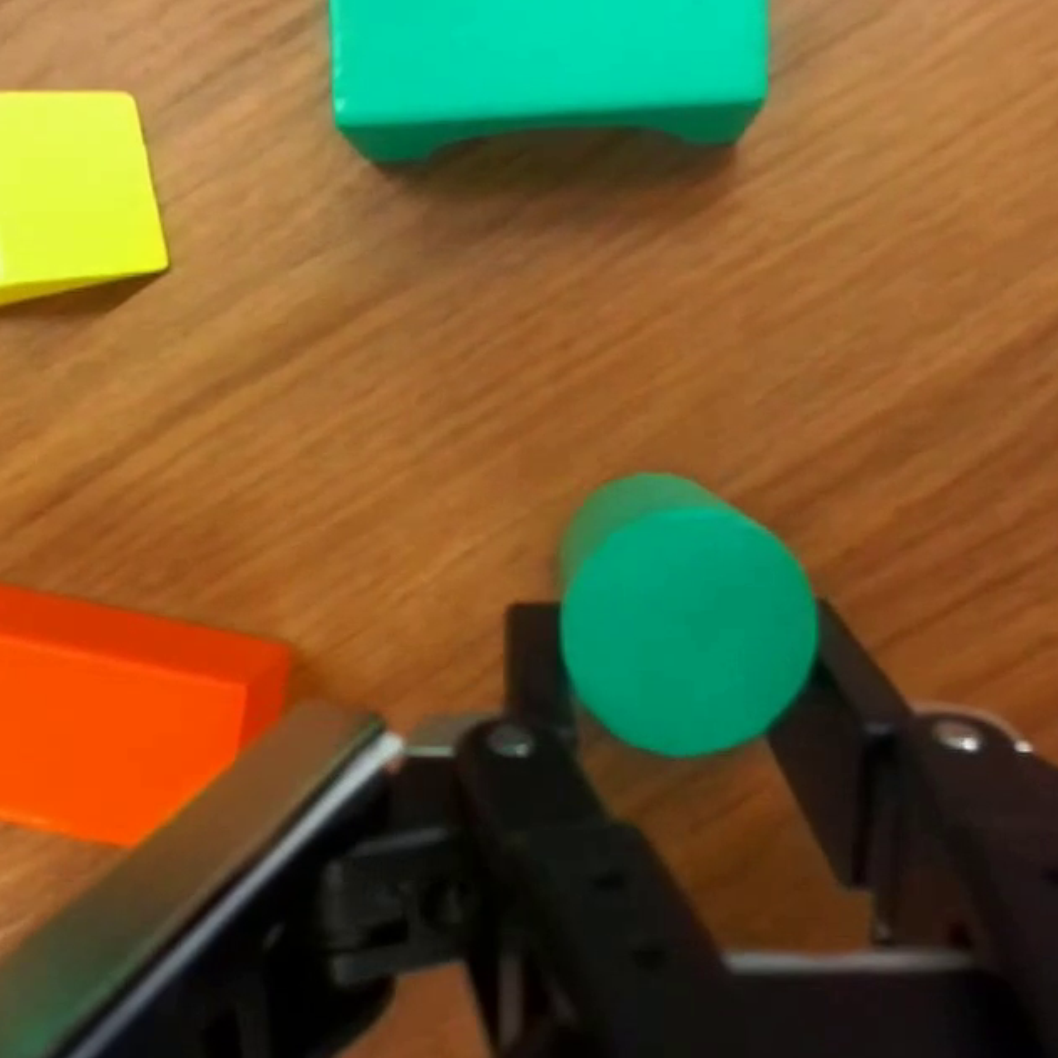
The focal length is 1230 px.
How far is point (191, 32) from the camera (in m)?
0.198
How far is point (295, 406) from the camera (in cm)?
20.4
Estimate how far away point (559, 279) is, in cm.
19.7
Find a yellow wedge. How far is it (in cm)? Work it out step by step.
Pixel: (39, 197)
Endpoints: (11, 91), (53, 293)
Span in the image = √((53 − 11)² + (293 − 91)²) = 206 px
Actual span ≈ 3.1 cm
Depth = focal length × actual span / span in the image = 1230 × 3.1 / 206 = 18.5 cm
